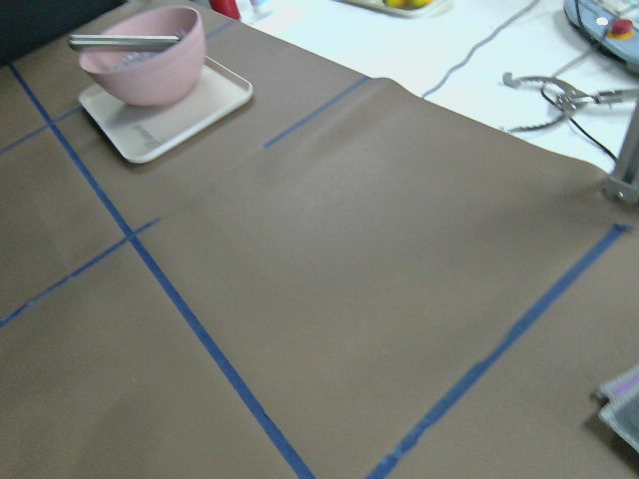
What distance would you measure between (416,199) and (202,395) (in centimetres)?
29.1

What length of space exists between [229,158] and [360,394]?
1.239 feet

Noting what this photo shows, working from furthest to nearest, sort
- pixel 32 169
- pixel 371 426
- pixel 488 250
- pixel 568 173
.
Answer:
pixel 32 169
pixel 568 173
pixel 488 250
pixel 371 426

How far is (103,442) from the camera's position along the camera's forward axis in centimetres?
39.8

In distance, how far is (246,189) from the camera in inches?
22.65

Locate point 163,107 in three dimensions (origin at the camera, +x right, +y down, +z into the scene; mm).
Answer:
(-256, -212, 750)

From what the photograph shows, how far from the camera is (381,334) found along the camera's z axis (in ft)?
1.33

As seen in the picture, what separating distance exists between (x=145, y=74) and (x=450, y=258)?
1.661 ft

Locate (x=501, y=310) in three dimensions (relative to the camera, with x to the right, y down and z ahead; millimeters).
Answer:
(154, 62, 393)

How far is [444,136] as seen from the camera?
555 mm

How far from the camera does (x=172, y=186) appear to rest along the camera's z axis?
0.61 meters

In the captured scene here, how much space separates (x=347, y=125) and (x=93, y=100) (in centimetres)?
49.9

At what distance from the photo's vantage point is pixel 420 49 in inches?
34.53

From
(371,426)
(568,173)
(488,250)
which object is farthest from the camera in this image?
(568,173)

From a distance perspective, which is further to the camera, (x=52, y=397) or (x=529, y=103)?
(x=529, y=103)

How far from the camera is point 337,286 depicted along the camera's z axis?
448 mm

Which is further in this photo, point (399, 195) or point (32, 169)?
point (32, 169)

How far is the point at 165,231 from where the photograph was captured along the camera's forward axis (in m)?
0.56

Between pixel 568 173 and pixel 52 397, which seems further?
pixel 568 173

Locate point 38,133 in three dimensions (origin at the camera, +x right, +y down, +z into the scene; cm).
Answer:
(-49.0, -18.2, 79.9)

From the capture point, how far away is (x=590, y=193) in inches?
17.77

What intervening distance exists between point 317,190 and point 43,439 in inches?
14.39

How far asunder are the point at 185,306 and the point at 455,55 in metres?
0.67
